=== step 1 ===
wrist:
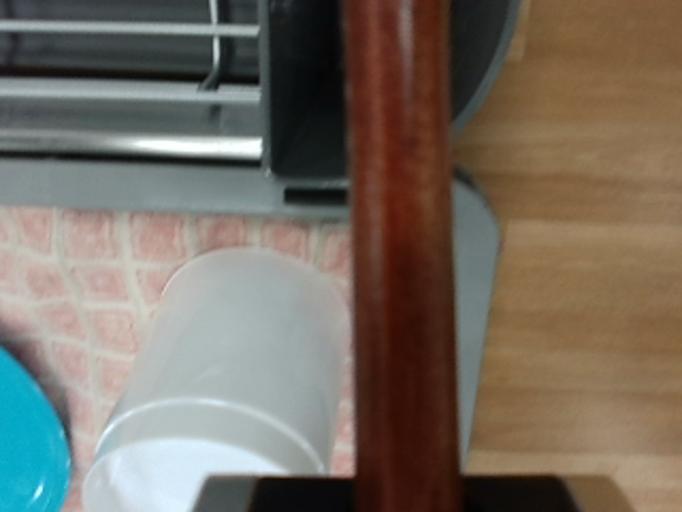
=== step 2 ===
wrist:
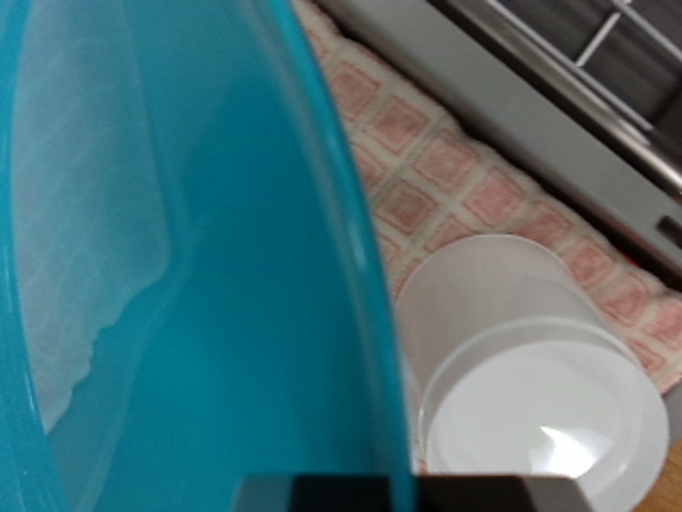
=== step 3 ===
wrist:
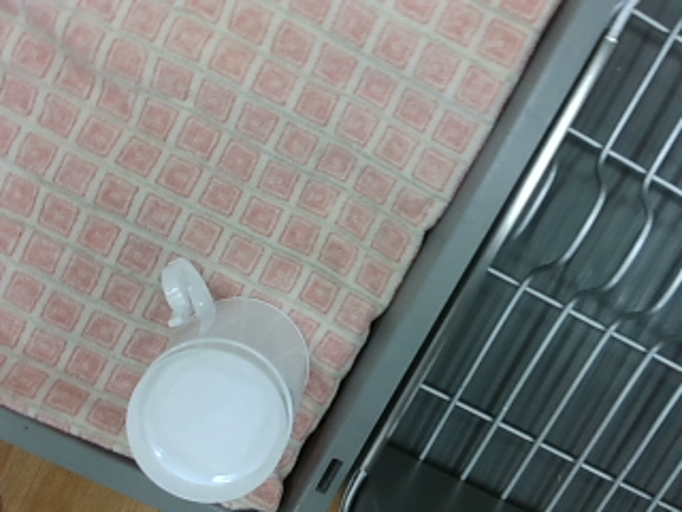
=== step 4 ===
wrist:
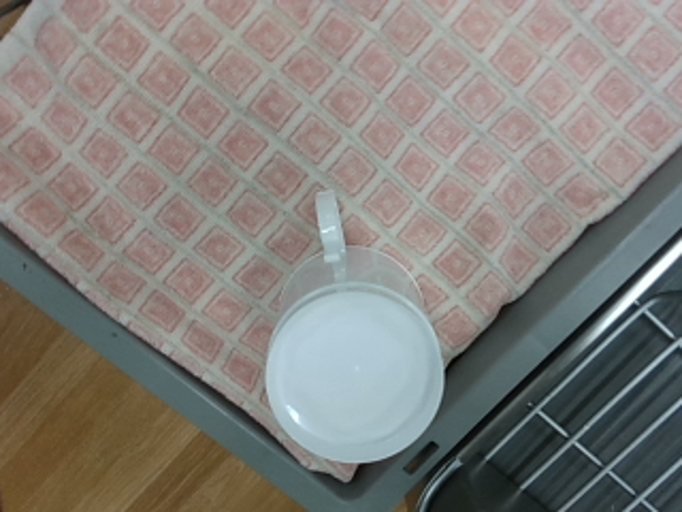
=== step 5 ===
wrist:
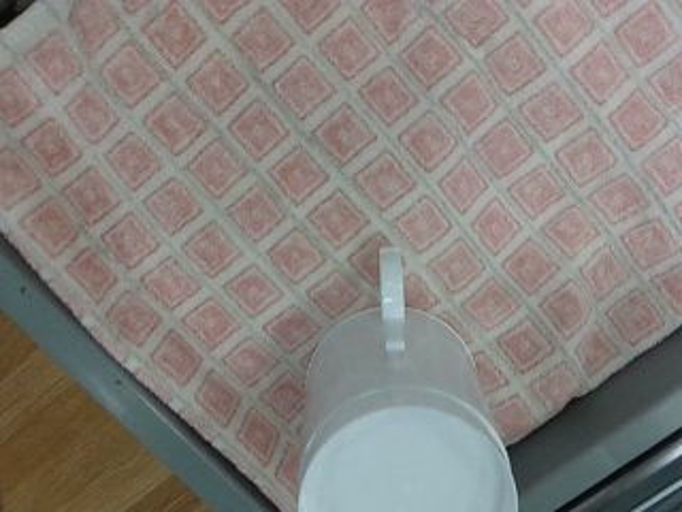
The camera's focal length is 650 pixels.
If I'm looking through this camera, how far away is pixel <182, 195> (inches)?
9.9
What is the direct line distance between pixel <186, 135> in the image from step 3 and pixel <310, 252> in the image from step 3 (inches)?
3.3
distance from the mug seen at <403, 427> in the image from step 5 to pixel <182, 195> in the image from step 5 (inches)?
4.9
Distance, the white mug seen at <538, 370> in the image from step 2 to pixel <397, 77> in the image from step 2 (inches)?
4.2
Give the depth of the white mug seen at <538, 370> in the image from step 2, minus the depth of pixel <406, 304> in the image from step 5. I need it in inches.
-3.5
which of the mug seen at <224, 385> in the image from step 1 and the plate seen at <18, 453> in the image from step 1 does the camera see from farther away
plate
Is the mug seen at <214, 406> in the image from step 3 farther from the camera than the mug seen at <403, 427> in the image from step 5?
yes
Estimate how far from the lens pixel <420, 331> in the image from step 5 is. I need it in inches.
9.8
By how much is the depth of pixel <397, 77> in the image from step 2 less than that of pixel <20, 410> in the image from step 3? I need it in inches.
4.0
